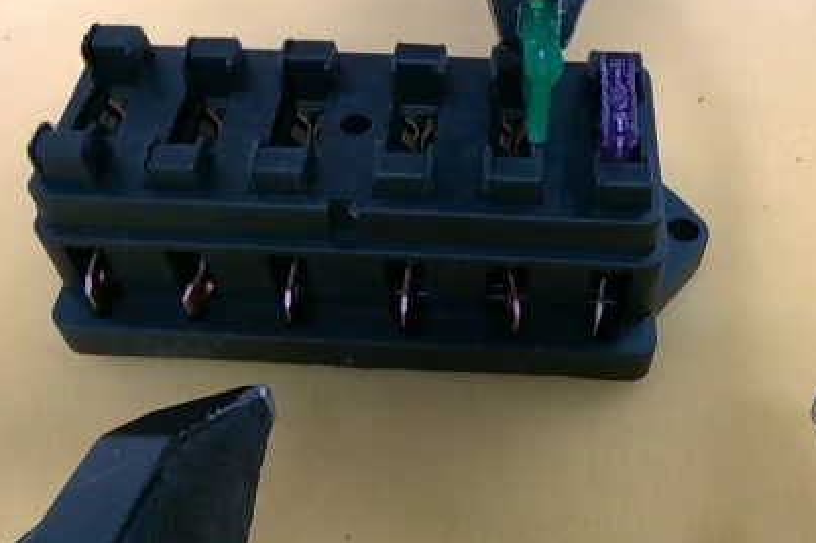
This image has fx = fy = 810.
Query: The black fuse box at (304, 200) narrower than 2 centimetres? Reply YES or NO.
Result: NO
Query: Which horizontal direction does the purple fuse take toward the black fuse box at (304, 200) in this image, right or left?
Result: left
